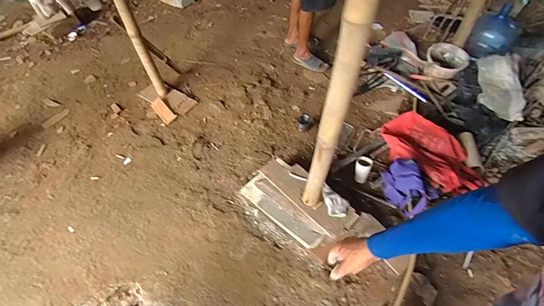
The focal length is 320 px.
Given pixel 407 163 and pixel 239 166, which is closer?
pixel 407 163

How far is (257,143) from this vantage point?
71.85 inches

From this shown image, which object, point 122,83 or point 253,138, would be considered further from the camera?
point 122,83

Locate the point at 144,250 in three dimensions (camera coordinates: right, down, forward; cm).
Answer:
(-53.2, 40.9, 135.2)

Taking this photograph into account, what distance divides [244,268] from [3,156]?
1.417 m

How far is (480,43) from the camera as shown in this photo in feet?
7.349

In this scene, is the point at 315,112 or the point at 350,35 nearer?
the point at 350,35

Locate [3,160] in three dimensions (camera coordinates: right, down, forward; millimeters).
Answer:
(-1391, 40, 1655)

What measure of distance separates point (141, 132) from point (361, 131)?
1.282m

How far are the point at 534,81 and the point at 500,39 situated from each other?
0.391m

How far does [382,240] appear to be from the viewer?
1.968 feet

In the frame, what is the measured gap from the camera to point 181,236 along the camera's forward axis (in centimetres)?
138.3

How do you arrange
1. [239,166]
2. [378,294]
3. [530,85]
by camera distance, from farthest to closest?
[530,85]
[239,166]
[378,294]

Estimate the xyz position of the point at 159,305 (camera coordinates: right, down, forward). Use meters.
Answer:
(-0.435, 0.591, 1.254)

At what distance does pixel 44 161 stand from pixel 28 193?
196mm

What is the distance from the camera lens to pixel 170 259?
132.9 cm

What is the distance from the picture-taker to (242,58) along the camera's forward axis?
7.667 feet

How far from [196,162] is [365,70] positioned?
4.626 feet

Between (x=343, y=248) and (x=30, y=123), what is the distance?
6.344ft

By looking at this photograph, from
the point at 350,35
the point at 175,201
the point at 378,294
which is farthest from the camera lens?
the point at 175,201

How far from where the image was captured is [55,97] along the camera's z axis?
198.7cm

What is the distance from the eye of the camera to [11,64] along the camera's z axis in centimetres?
225.4

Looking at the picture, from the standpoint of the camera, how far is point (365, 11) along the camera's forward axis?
2.153 feet
